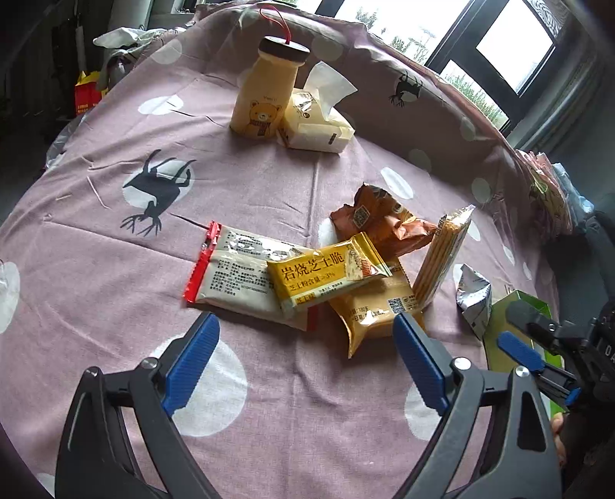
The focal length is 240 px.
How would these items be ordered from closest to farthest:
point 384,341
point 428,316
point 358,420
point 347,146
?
point 358,420, point 384,341, point 428,316, point 347,146

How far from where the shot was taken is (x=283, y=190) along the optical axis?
24.4cm

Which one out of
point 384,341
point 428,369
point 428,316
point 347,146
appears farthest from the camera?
point 347,146

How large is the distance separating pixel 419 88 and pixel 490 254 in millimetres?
394

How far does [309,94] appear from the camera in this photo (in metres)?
0.290

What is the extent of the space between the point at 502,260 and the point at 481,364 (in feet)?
1.031

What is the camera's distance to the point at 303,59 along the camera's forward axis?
0.684 feet

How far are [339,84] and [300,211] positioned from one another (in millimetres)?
183

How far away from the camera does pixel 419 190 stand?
1.250ft

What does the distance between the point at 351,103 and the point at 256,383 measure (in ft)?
1.651

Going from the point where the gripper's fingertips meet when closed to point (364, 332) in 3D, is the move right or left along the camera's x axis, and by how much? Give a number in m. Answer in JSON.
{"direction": "right", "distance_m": 0.040}

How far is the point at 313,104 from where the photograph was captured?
0.275 metres

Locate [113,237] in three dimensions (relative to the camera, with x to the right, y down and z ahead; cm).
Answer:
(-15.4, -1.1, 13.9)

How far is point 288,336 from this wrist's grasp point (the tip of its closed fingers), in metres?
0.043

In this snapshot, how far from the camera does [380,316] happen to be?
6.57 inches

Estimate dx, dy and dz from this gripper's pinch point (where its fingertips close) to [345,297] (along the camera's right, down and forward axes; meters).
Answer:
(0.028, 0.000, 0.039)

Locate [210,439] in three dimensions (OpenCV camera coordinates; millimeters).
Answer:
(-60, 114, 99)

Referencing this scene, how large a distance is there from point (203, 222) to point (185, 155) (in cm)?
9.4

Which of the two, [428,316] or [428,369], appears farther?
[428,316]

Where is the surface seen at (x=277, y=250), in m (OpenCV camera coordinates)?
(-0.025, 0.000, 0.186)

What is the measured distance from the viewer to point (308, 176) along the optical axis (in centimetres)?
27.4

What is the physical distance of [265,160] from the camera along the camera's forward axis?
26.1cm

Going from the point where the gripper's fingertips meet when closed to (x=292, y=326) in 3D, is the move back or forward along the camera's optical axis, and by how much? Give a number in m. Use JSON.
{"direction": "forward", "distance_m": 0.033}

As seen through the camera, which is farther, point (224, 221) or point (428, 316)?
point (428, 316)

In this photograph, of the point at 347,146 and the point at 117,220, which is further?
the point at 347,146

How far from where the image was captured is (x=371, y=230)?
0.665ft

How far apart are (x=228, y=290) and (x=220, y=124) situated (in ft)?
0.778
